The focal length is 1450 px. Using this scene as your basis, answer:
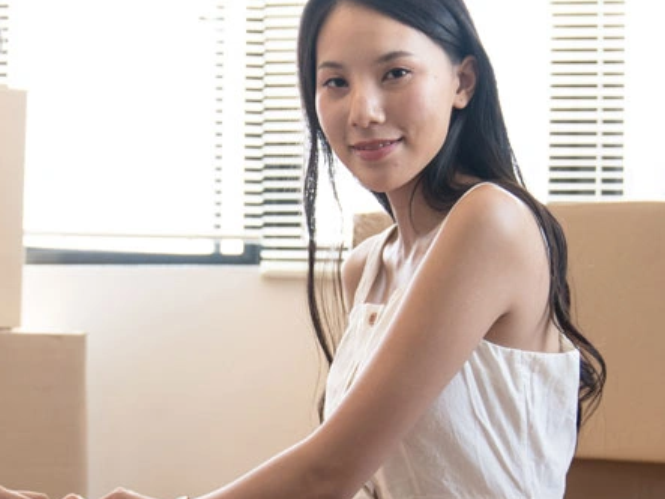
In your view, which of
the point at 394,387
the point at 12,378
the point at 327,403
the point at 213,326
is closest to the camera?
the point at 394,387

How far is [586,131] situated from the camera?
9.48 feet

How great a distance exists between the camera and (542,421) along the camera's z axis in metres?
1.25

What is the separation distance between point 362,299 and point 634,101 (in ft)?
5.20

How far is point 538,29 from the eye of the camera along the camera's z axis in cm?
289

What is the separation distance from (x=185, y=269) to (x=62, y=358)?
0.53 meters

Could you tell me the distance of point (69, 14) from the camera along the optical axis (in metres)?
3.04

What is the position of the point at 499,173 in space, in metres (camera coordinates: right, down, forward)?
(0.16, -0.07, 1.37)

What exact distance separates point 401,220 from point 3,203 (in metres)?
1.29

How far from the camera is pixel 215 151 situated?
3025 mm

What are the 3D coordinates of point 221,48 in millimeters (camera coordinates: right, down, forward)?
(-230, -415, 3010)

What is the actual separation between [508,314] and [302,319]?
169 centimetres

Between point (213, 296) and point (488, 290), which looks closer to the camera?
point (488, 290)

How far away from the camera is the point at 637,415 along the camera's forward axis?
2.21 metres

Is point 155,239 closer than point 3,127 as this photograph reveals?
No

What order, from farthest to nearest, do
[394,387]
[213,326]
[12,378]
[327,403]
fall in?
[213,326] > [12,378] > [327,403] > [394,387]

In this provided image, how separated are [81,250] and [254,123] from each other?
45 centimetres

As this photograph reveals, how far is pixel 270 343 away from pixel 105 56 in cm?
70

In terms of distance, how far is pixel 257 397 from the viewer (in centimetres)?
292

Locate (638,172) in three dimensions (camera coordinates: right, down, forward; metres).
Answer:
(0.61, -0.15, 2.88)

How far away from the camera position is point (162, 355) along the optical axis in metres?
2.95

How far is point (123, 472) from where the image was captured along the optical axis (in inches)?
117

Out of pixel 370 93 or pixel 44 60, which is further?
pixel 44 60
